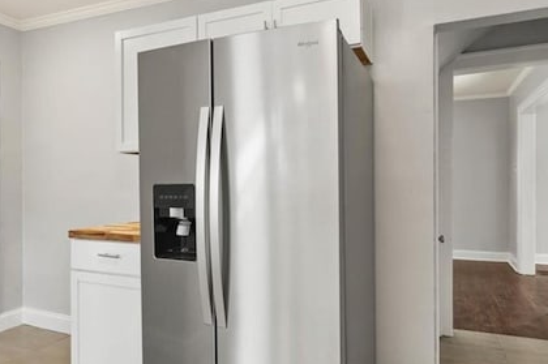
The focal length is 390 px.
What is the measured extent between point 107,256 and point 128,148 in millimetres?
743

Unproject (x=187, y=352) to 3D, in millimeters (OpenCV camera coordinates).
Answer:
(-376, 749, 1697)

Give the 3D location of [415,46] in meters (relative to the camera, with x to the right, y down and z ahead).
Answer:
(0.79, -0.75, 2.14)

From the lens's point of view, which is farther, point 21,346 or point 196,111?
point 21,346

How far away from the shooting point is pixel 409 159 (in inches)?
84.6

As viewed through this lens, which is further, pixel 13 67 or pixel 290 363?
pixel 13 67

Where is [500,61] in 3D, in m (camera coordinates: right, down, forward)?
(1.68, -0.89, 2.82)

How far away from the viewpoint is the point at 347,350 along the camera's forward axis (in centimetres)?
152

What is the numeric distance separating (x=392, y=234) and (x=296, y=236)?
91 cm

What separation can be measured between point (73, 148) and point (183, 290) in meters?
2.12

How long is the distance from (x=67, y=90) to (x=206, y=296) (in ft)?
8.24

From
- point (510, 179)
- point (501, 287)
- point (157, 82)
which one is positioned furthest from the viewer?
point (510, 179)

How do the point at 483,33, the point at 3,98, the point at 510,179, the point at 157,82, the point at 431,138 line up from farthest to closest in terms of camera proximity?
the point at 510,179
the point at 3,98
the point at 483,33
the point at 431,138
the point at 157,82

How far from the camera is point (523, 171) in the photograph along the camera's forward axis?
5257 mm

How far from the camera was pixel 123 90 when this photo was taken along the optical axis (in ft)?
8.35

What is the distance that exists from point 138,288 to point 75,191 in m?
1.59

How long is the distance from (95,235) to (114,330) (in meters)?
0.53

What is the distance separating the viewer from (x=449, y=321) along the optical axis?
3.07 metres

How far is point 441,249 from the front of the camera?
9.75ft

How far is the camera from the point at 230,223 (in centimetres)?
159

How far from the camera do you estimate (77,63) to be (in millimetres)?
3229

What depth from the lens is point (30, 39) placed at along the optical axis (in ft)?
11.3

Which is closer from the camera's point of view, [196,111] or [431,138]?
[196,111]
